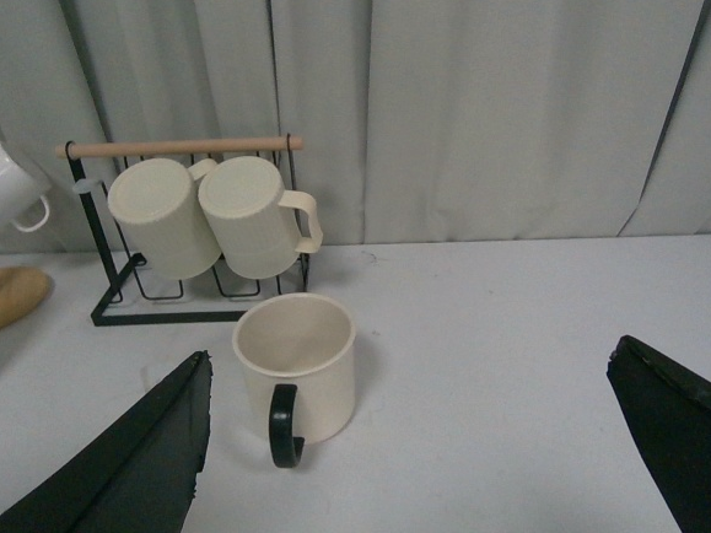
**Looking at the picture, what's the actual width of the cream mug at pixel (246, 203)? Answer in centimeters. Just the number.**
8.8

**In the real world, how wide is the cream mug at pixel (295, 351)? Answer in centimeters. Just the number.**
8.1

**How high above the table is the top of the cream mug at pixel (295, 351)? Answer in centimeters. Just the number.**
8.7

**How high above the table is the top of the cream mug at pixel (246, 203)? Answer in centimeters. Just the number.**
17.1

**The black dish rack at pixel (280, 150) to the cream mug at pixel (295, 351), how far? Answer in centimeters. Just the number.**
19.7

